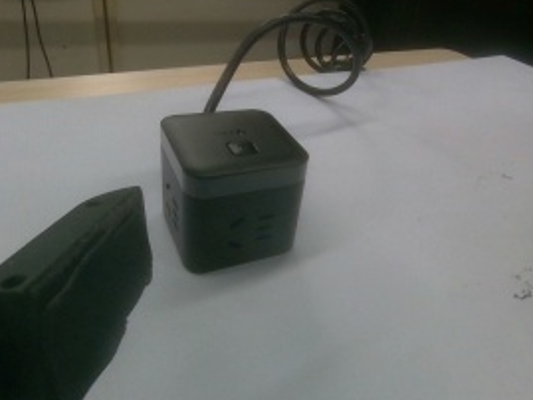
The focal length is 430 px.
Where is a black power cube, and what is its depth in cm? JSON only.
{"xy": [232, 157], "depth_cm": 19.1}
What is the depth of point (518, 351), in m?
0.20
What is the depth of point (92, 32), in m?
1.31
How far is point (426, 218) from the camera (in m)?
0.27
